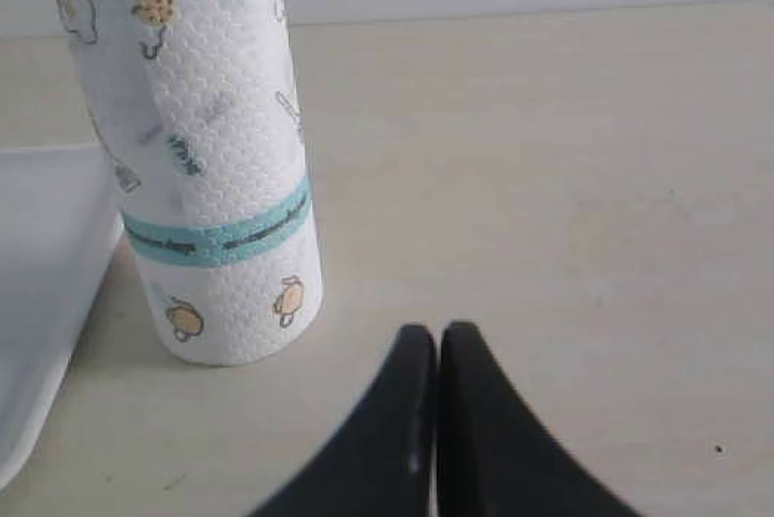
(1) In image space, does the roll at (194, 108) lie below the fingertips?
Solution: no
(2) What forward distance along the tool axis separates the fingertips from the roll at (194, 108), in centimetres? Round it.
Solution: 16cm
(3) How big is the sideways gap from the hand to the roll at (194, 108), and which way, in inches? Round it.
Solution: left 4in
